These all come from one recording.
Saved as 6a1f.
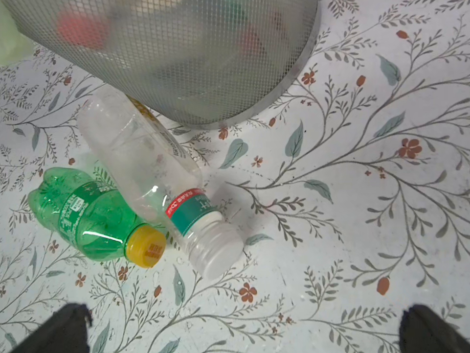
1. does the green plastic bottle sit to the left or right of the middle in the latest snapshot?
left
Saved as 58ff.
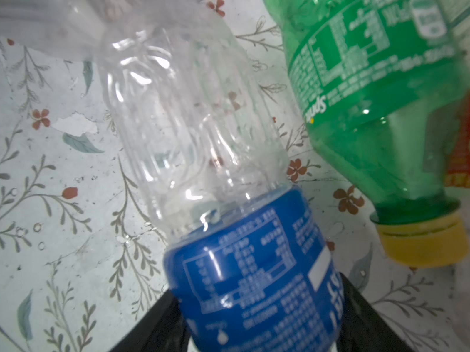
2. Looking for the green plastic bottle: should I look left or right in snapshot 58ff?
right
